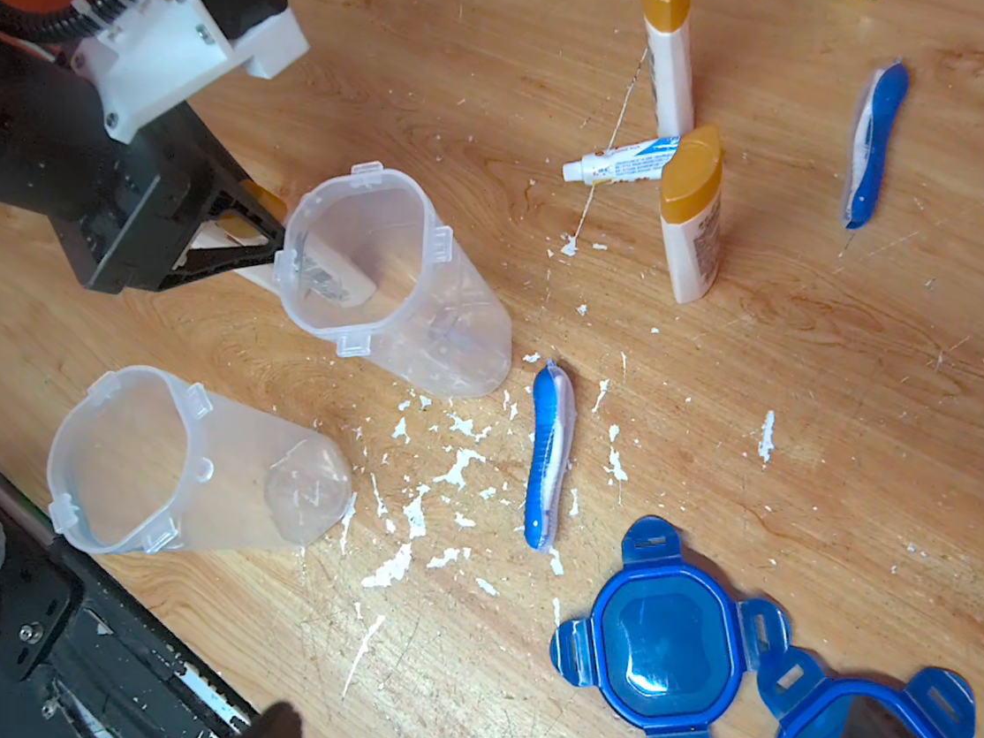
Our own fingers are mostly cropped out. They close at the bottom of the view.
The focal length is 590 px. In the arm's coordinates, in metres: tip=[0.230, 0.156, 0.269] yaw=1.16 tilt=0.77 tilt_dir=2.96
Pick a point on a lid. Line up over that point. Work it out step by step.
Lid: pixel (665, 643)
Where the gripper would land: (672, 626)
Offset right in the picture ≈ -0.004 m
Offset up in the picture ≈ -0.009 m
Picture right, in the arm's axes = (cos(yaw), sin(yaw)) = (cos(1.16), sin(1.16)) = (0.399, 0.917)
Picture up, in the arm's axes = (-sin(yaw), cos(yaw)) = (-0.917, 0.399)
Move = offset right · picture right + offset up · picture up = -0.004 · (0.399, 0.917) + (-0.009) · (-0.917, 0.399) = (0.007, -0.007) m
Goal = tip + move = (0.230, 0.156) + (0.007, -0.007) = (0.237, 0.149) m
Length of the move = √(0.007² + (-0.007)²) = 0.010 m
Already lined up (within 0.02 m)? 0.010 < 0.02, so yes
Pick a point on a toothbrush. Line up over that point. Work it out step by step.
Toothbrush: pixel (553, 393)
Where the gripper would land: (672, 626)
Offset right in the picture ≈ -0.068 m
Offset up in the picture ≈ 0.124 m
Picture right, in the arm's axes = (cos(yaw), sin(yaw)) = (cos(1.16), sin(1.16)) = (0.399, 0.917)
Picture up, in the arm's axes = (-sin(yaw), cos(yaw)) = (-0.917, 0.399)
Move = offset right · picture right + offset up · picture up = -0.068 · (0.399, 0.917) + 0.124 · (-0.917, 0.399) = (-0.141, -0.013) m
Goal = tip + move = (0.230, 0.156) + (-0.141, -0.013) = (0.089, 0.143) m
Length of the move = √((-0.141)² + (-0.013)²) = 0.142 m
Already lined up (within 0.02 m)? 0.142 ≥ 0.02, so no
